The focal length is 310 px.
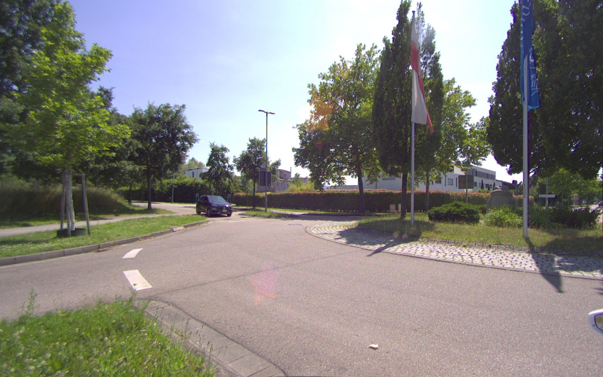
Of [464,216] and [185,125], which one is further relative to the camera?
[185,125]

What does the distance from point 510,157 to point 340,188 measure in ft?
102

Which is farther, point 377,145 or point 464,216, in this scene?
point 377,145

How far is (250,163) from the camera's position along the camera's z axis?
34589 millimetres

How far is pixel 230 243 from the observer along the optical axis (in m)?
9.10

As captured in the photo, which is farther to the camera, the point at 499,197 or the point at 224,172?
the point at 224,172

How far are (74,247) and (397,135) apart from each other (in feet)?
39.7

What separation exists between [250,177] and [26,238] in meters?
29.1

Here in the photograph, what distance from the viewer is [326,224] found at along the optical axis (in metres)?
13.9

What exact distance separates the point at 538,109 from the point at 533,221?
3805 millimetres

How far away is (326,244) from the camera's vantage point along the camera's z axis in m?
8.67

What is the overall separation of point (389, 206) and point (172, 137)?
24.5m

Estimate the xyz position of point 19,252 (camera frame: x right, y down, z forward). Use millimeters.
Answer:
(-6756, 1409, 7352)

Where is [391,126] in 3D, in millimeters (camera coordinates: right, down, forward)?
(3830, -2696, 13515)

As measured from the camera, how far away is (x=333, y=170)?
34461mm

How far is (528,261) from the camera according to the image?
6.35 meters

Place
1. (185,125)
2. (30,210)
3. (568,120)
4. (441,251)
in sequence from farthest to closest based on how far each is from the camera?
(185,125)
(30,210)
(568,120)
(441,251)

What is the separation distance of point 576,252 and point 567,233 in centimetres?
222

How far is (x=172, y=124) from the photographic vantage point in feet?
91.6

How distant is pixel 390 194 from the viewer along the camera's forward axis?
37.8m

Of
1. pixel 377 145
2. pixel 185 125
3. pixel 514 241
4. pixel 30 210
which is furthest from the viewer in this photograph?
pixel 185 125

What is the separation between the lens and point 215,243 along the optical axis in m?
8.91

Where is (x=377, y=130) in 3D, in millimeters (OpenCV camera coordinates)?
(3346, -2628, 14144)
